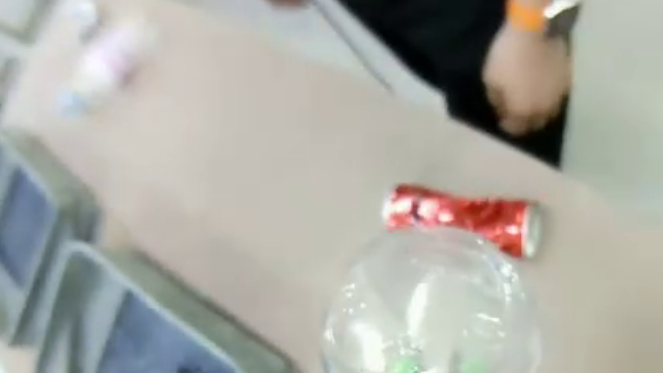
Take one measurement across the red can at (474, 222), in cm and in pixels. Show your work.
Real size ~ 12.9 cm
Opposite edges: (383, 210), (539, 231)
Size in the image = sqrt((539 - 383)**2 + (231 - 210)**2) = 157 px
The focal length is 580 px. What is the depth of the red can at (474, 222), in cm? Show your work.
Depth = focal length * real size / size in the image = 580 * 12.9 / 157 = 47.7 cm
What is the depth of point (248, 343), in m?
0.537
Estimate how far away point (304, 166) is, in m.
0.569
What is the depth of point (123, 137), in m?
0.670
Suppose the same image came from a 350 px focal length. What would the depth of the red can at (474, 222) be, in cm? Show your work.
Depth = focal length * real size / size in the image = 350 * 12.9 / 157 = 28.8 cm
